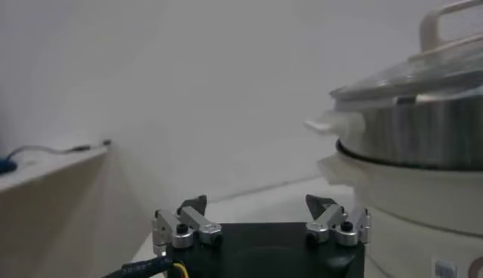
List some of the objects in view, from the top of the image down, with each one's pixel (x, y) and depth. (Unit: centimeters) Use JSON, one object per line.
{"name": "metal steamer pot", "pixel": [425, 111], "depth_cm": 19.5}
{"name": "white electric cooker", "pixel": [410, 133], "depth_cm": 20.9}
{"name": "black cable", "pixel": [85, 147], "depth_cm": 58.5}

